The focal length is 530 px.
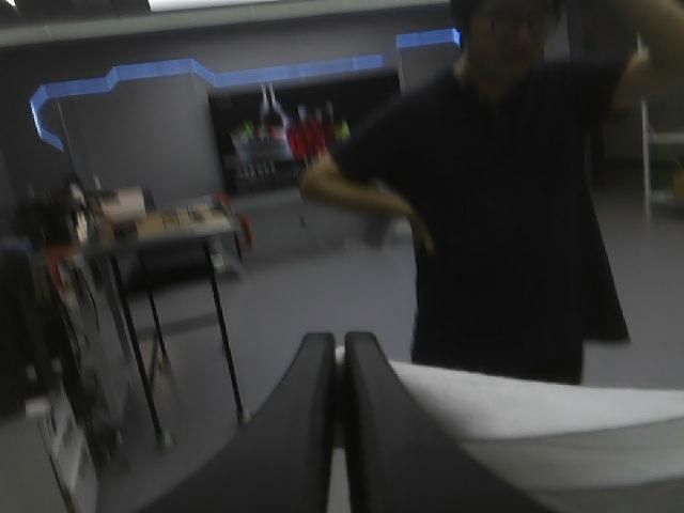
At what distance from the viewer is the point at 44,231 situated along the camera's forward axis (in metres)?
2.269

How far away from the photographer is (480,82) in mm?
900

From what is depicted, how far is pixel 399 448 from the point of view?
2.87 inches

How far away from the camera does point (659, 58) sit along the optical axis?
780mm

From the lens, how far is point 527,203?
91.7cm

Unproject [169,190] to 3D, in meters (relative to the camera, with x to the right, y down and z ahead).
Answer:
(-1.273, -0.299, 4.010)

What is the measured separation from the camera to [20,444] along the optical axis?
158.0 centimetres

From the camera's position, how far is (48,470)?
5.264ft

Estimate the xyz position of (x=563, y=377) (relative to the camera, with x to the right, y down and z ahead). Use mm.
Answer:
(420, 275, 990)

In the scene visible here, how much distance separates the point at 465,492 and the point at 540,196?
3.034ft

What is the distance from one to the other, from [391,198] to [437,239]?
0.113 m

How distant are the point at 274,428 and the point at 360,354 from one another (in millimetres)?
29

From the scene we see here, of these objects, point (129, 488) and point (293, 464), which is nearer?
point (293, 464)

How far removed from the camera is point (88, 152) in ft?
12.725

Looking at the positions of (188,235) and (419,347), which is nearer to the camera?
(419,347)

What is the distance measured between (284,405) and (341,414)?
0.031 meters

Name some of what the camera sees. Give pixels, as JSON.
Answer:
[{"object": "T-shirt", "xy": [534, 418]}]

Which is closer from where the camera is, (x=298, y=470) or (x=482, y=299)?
(x=298, y=470)
